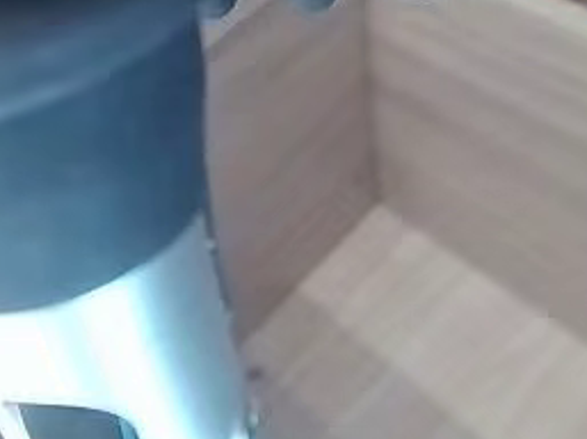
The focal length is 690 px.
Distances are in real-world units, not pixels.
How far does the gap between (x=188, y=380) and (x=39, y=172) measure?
5.2 cm

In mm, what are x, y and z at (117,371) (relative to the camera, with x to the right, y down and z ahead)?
(-25, 21, 98)

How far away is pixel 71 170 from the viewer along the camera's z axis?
2.56 inches

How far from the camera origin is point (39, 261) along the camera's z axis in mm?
77

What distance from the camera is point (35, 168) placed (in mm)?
63

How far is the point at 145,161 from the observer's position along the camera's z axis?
0.072m

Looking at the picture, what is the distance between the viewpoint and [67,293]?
0.084 meters

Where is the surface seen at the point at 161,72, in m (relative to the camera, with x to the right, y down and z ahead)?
(-0.012, -0.014, 0.063)

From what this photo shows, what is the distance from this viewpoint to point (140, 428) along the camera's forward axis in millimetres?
108

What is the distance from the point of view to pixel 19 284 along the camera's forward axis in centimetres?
8.0

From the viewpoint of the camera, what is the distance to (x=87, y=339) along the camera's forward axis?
3.62 inches

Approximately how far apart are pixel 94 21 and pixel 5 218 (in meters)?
0.026

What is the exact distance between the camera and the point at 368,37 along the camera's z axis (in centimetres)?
50.9

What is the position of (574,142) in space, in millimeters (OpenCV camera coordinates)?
(171, -48, 437)
